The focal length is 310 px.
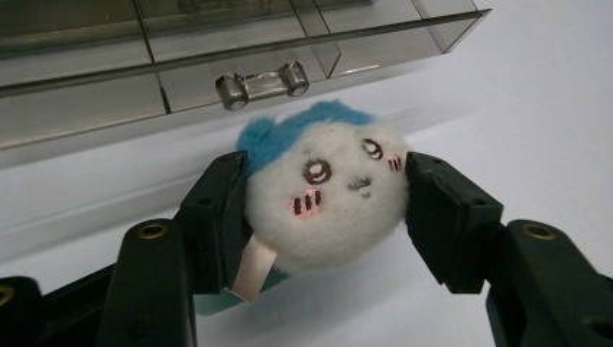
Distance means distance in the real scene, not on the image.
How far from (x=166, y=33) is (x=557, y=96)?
264 mm

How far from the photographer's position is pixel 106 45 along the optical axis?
0.538 feet

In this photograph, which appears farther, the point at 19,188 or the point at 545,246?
the point at 19,188

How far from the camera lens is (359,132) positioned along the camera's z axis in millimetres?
87

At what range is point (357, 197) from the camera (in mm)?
80

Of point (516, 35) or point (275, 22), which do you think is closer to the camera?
point (275, 22)

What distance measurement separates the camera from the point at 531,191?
183 mm

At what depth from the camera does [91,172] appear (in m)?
0.138

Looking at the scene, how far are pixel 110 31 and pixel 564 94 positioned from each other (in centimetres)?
29.6

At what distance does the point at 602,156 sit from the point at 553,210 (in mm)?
68

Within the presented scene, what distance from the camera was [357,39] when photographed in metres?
0.122

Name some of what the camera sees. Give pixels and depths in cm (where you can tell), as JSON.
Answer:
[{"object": "small round white plush toy", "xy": [326, 191], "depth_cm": 7.8}, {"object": "drawer box", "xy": [217, 51]}, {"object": "clear handle", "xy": [262, 83]}]

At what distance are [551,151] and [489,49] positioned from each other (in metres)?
0.084

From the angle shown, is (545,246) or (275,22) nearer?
(545,246)

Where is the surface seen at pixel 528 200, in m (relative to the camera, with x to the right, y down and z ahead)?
(0.130, 0.016, 0.180)

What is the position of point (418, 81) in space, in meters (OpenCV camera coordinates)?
(0.072, -0.058, 0.199)

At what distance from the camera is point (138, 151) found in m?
0.145

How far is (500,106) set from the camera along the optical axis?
20.6cm
